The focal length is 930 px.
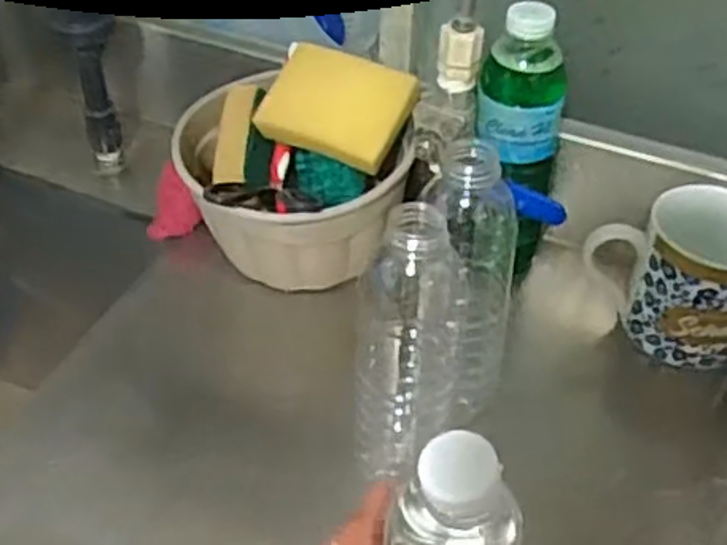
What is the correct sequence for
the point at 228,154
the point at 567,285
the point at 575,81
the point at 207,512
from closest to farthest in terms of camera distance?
the point at 207,512
the point at 228,154
the point at 567,285
the point at 575,81

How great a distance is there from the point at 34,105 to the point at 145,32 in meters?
0.159

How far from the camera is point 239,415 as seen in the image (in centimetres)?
67.4

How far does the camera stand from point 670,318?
64.4 centimetres

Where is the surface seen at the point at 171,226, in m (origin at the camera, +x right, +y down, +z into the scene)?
(-0.155, -0.037, 0.747)

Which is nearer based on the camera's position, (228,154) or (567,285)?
(228,154)

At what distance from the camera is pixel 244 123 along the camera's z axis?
2.274 feet

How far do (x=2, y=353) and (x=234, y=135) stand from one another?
1.926 feet

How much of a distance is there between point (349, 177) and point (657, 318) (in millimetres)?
241

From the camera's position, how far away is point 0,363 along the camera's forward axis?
1.124 m

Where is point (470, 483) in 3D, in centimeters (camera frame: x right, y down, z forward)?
(4.1, 8.2, 36.3)

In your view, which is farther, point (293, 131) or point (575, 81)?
point (575, 81)

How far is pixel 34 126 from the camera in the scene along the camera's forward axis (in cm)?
89.6

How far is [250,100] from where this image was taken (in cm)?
70.3

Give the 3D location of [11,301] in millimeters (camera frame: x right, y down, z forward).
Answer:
(-415, 34, 1094)

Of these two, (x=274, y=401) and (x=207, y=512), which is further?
(x=274, y=401)

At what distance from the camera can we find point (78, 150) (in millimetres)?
885

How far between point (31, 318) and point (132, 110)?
0.363m

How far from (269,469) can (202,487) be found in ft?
0.214

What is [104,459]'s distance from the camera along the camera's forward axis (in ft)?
1.949

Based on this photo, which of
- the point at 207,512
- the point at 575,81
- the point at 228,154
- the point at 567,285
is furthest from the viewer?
the point at 575,81

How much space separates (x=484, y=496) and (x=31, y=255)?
2.668 feet

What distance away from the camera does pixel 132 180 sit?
2.847 ft
